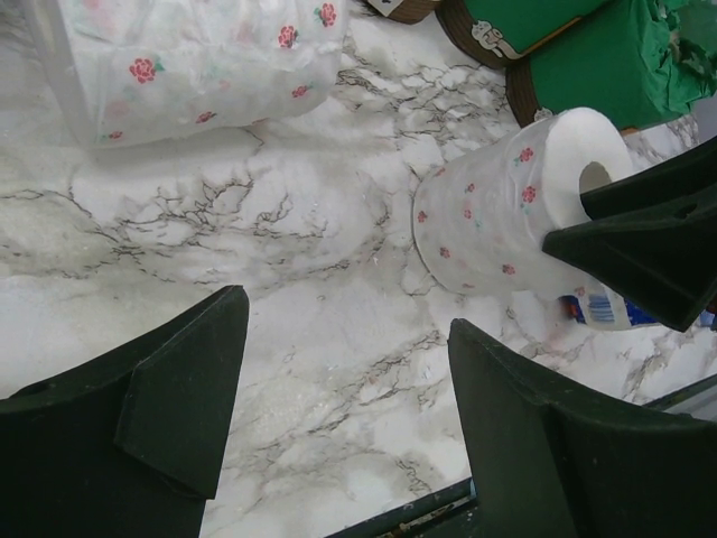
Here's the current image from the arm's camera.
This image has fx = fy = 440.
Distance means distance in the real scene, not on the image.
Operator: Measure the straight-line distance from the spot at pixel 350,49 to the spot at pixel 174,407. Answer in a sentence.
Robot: The straight-line distance between the spot at pixel 350,49 and the spot at pixel 174,407 is 299 mm.
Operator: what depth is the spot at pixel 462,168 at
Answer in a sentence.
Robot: Judging by eye, the spot at pixel 462,168 is 295 mm from the camera.
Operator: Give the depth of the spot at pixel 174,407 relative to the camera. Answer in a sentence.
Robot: The depth at the spot at pixel 174,407 is 95 mm.
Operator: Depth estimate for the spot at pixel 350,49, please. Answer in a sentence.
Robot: The distance from the camera to the spot at pixel 350,49 is 320 mm.
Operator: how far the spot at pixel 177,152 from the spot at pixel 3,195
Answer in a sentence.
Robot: distance from the spot at pixel 177,152 to the spot at pixel 3,195 is roughly 83 mm
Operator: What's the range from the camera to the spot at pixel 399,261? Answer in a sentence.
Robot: The spot at pixel 399,261 lies at roughly 325 mm from the camera.
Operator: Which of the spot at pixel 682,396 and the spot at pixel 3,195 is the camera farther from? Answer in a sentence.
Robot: Checking the spot at pixel 682,396 against the spot at pixel 3,195, the farther from the camera turns out to be the spot at pixel 682,396.
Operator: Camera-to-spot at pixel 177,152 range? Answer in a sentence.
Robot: Along the camera's viewing axis, the spot at pixel 177,152 is 247 mm out.
